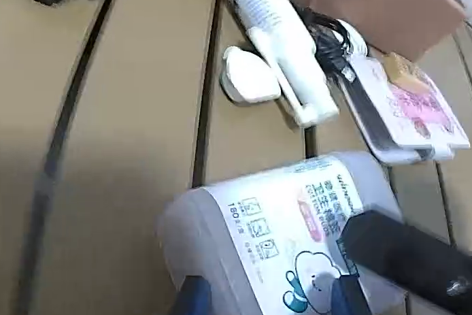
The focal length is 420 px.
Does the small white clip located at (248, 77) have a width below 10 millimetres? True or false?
False
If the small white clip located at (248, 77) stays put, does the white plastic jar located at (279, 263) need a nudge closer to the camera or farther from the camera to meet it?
Farther
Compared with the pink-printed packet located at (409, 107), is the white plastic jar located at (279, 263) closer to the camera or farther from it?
Closer
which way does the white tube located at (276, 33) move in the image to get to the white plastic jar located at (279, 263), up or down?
Down
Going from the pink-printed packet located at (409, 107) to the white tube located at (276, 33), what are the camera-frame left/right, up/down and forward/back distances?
84 millimetres left, then 26 millimetres up, then 54 millimetres back
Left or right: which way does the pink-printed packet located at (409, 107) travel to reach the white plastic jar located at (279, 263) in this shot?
Left
